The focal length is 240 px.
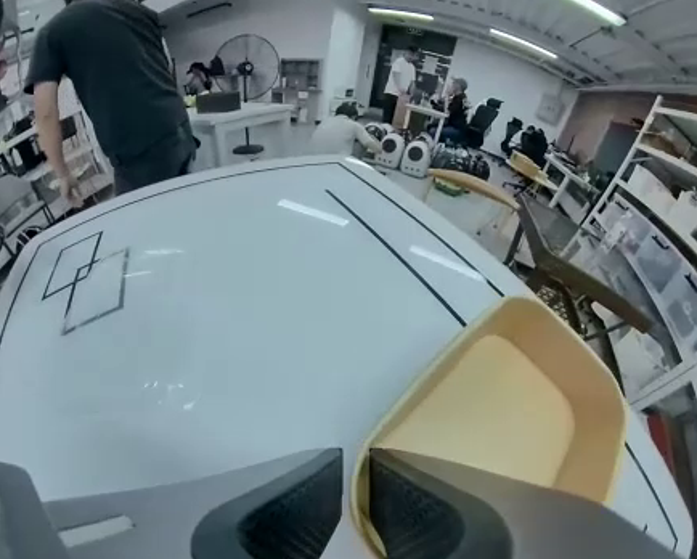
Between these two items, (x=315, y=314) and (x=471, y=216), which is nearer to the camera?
(x=315, y=314)

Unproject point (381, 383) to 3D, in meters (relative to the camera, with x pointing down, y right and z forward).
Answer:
(0.073, 0.024, 0.162)

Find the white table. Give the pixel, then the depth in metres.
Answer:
(195,326), 0.171 metres

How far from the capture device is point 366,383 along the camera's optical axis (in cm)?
16.1

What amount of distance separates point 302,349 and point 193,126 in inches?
51.07

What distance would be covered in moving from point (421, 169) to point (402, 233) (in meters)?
3.075

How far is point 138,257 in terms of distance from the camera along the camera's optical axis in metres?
0.214

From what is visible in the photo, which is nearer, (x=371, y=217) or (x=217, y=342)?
(x=217, y=342)

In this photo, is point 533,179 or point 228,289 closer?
point 228,289

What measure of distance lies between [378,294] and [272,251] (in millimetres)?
114

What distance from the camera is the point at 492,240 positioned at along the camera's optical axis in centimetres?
211.5

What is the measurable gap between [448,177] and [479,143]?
11.948 ft

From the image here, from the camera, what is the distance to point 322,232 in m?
0.277

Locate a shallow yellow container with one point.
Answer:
(517, 408)

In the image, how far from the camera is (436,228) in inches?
12.86

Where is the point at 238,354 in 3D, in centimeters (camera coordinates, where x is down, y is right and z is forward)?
(5.2, -8.0, 16.2)

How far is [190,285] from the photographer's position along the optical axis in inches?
7.82

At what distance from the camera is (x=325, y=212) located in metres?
0.307

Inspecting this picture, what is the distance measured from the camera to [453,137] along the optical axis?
333.5 cm
